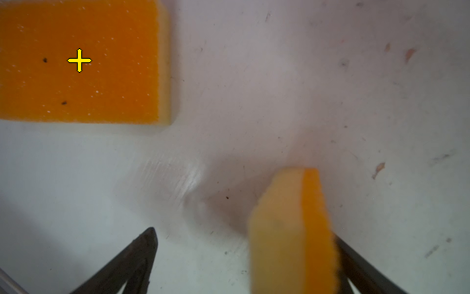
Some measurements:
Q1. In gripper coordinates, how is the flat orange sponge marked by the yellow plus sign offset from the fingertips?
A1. left: 9.4 cm, up: 8.5 cm, forward: 4.9 cm

